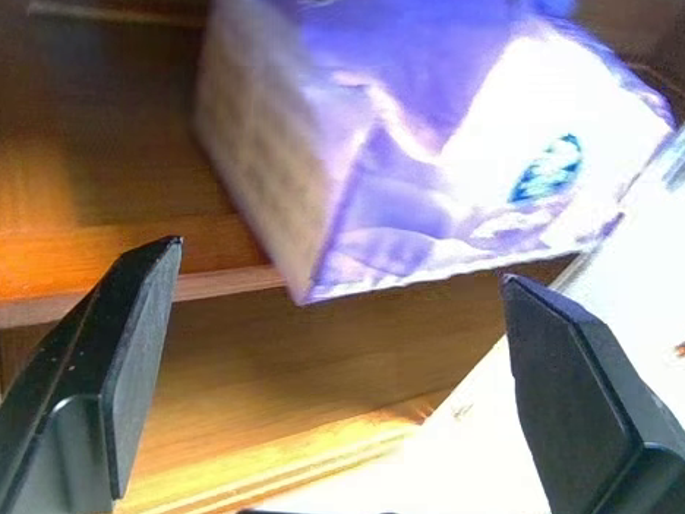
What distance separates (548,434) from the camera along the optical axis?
0.095 m

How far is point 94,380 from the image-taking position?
0.070 metres

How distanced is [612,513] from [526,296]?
40mm

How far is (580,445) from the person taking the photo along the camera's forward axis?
0.084 meters

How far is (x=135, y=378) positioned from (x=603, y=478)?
2.55 inches

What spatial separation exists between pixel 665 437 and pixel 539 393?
27 mm

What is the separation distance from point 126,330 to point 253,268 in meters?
0.140

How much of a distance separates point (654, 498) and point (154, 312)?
75 mm

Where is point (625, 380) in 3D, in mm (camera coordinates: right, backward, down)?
(39, -81, 17)

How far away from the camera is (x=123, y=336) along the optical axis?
0.076m

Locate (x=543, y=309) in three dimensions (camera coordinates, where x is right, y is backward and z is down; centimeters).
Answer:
(3.4, -10.0, 0.9)

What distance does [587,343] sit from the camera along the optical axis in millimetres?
87

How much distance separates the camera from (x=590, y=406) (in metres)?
0.082

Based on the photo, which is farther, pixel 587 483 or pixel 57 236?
pixel 57 236

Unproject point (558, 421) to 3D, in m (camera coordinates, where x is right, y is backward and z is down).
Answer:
(0.033, -0.092, 0.025)

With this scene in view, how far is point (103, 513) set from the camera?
0.080m

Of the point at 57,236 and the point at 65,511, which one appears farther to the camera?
the point at 57,236

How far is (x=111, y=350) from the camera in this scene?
0.074 metres

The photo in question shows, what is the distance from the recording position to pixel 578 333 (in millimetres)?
90
